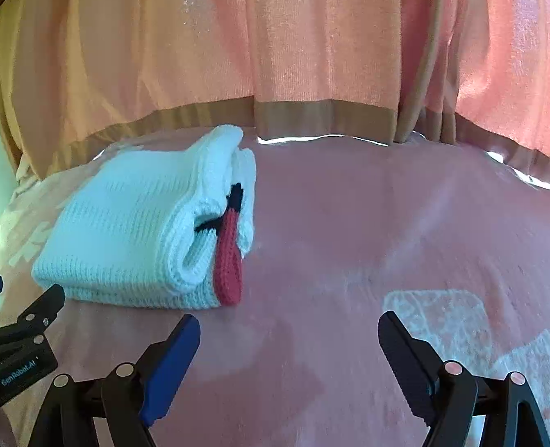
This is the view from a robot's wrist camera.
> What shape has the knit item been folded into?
A rough rectangular bundle
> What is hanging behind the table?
A pinkish-orange curtain with a brownish band along its bottom hangs behind the table.
> What depth would a depth sensor at the camera report for the white knit garment at (133, 229)? Answer in cm. Tell me briefly.
About 17.5 centimetres from the camera.
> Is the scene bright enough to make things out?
Yes, the scene is well lit and the main objects are easy to make out.
